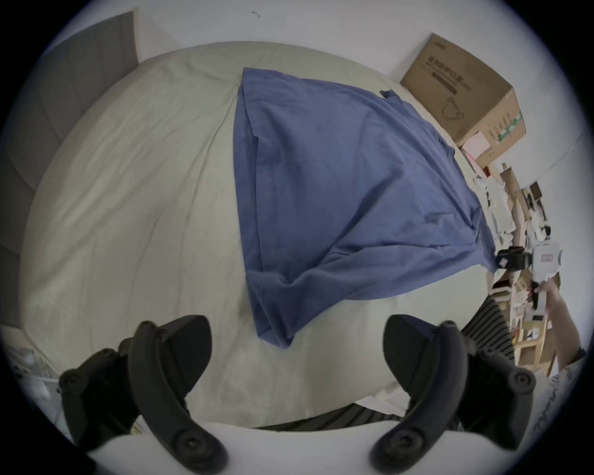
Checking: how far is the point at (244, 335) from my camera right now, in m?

around 0.126m

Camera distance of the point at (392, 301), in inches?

around 6.8in

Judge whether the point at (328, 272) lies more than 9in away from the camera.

nope

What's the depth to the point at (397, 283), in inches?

around 7.0in

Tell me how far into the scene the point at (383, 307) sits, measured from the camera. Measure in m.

around 0.168m

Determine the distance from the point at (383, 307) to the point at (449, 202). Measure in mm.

around 281mm

